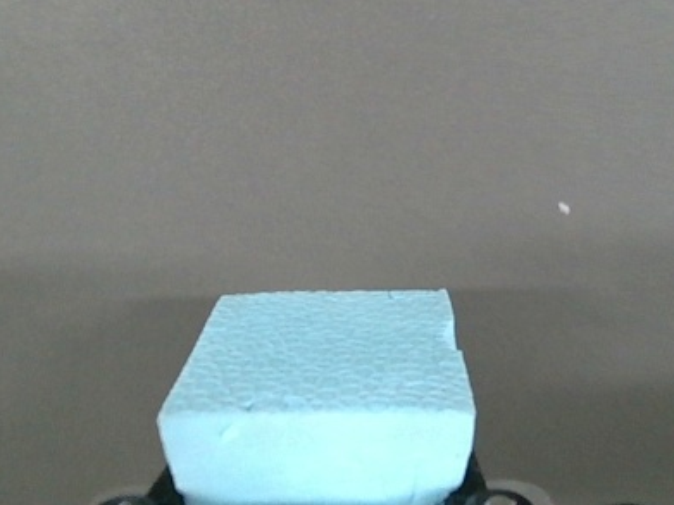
(1) How far is the blue block near [319, 402] from me, looking through this camera (inches)?
Solution: 4.7
(2) How far is the spot at [355, 321] from me, looking through this camera (inches)?
Solution: 5.9
(3) How far is the spot at [73, 56] from me, looking through this camera (inches)?
Solution: 9.3
(4) How far is the spot at [87, 399] from me, looking through this camera (inches)?
Solution: 10.3
(5) How far is the spot at [504, 431] from me, looking through this camera (inches)?
Solution: 10.3
(6) How far is the spot at [421, 130] from me, looking through this camera (inches)?
Solution: 9.3
